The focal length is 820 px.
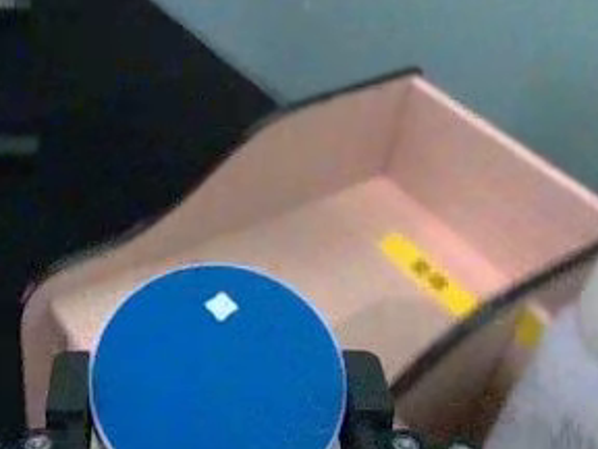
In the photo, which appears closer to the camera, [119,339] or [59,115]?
[119,339]

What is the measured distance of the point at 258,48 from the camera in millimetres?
591

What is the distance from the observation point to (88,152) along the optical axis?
504 mm

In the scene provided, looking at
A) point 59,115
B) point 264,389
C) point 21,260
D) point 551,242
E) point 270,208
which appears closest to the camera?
point 264,389

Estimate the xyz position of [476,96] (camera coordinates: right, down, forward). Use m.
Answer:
(0.095, -0.071, 0.458)

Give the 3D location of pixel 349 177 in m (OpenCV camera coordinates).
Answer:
(0.022, -0.022, 0.379)

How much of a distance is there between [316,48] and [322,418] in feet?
1.372

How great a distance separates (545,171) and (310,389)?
0.199 metres

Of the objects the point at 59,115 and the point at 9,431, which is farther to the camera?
the point at 59,115

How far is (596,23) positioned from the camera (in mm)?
390

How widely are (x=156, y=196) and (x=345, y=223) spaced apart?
16.3cm

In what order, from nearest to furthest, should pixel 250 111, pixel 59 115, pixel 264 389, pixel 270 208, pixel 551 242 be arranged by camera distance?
pixel 264 389 < pixel 551 242 < pixel 270 208 < pixel 59 115 < pixel 250 111

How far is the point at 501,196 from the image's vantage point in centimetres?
34.4

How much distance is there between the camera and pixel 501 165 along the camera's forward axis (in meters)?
0.340

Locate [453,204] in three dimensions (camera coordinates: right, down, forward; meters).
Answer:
(0.065, -0.010, 0.367)

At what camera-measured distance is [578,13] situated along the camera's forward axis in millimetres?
395

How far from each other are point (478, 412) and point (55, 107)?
1.139 feet

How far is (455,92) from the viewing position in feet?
1.536

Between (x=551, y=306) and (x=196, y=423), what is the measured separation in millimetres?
171

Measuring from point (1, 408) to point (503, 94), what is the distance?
0.968 ft

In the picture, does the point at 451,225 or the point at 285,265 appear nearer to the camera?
the point at 285,265

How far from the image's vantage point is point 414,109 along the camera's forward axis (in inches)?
14.38

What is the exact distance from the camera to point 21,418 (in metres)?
0.359
